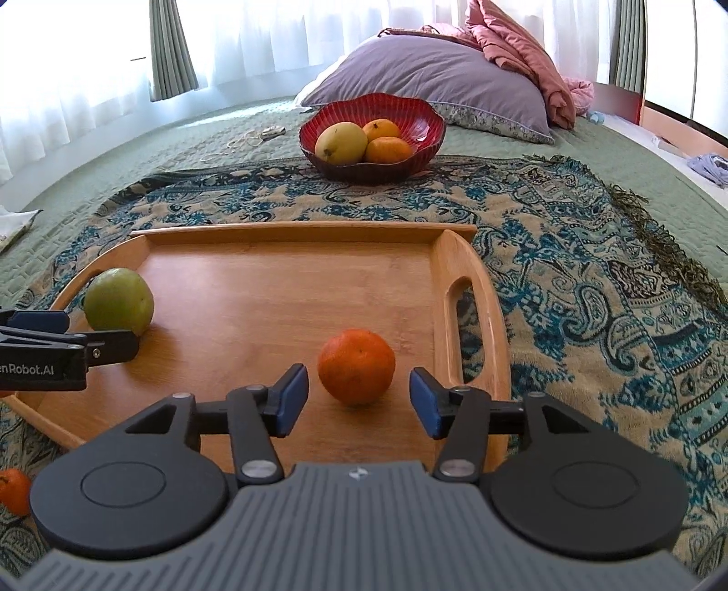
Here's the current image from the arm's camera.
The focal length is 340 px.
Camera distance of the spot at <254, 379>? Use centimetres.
roughly 19.7 centimetres
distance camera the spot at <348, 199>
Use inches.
roughly 15.7 inches
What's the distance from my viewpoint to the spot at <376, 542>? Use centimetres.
roughly 3.9 centimetres
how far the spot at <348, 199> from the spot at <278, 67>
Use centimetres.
roughly 137.8 centimetres
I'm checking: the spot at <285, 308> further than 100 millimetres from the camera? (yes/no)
yes
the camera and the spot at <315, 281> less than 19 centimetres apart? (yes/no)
no
